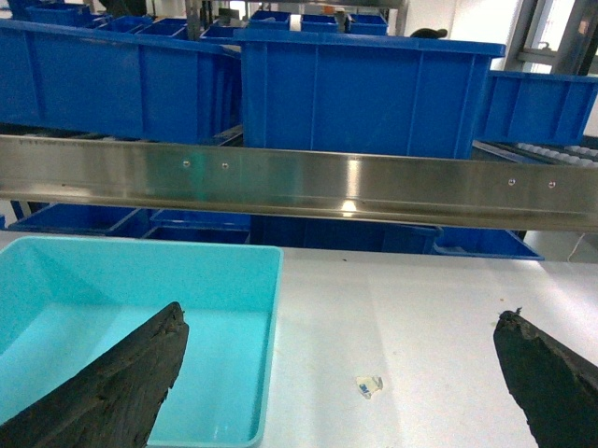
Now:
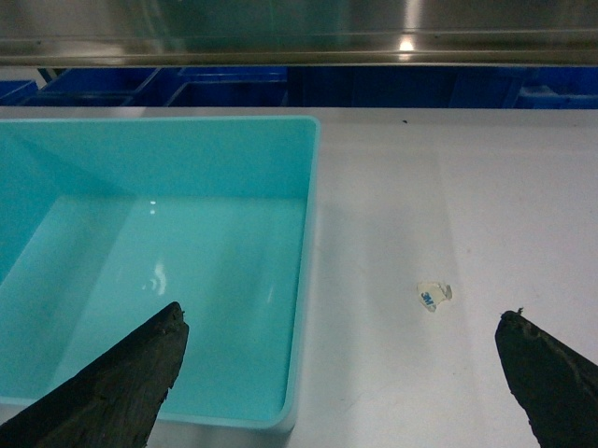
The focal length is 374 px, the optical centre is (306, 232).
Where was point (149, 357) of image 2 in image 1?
on the gripper
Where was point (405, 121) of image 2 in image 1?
[344, 260]
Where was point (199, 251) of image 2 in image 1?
hidden
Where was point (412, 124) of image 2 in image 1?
[350, 262]
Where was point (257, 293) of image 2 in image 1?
[224, 385]
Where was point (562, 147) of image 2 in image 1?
[458, 282]
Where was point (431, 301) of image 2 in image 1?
[367, 391]
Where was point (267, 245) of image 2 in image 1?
[234, 347]
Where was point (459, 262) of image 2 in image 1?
[387, 362]
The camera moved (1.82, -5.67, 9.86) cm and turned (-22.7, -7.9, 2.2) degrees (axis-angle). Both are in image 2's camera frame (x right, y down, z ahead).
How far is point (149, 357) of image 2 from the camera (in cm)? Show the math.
Match in image 1: it moves with the camera, so can't triangulate
Estimated depth ≈ 7.9 cm
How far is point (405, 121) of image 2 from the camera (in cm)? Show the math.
Match in image 1: (344, 260)
Lens distortion: small
With the camera's turn undone = (344, 260) rotated by (22.7, 7.9, -2.2) degrees = (399, 103)
Shift in y = 103 - 121 = -18 px
Pixels from centre = 103 - 232 = -129 px
Depth = (focal length × move down - pixels from centre × move ahead) / shift = (374 × (-5.67) - (-129) × 9.86) / (-18) = (-2120.58 - (-1271.94)) / (-18) = -848.64 / (-18) = 47.1 cm
